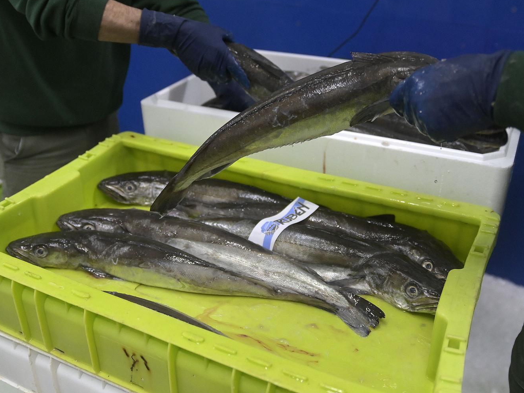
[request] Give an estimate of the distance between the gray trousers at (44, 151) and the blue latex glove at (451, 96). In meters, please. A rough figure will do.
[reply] 1.1
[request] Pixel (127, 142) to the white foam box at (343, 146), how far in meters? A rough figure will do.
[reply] 0.5
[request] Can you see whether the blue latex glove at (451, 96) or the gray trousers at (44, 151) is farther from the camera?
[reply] gray trousers
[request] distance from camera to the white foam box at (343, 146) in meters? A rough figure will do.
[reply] 1.4
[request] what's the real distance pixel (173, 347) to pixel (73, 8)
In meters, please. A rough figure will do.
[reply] 0.7
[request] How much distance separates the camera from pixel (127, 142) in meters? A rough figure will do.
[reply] 1.6
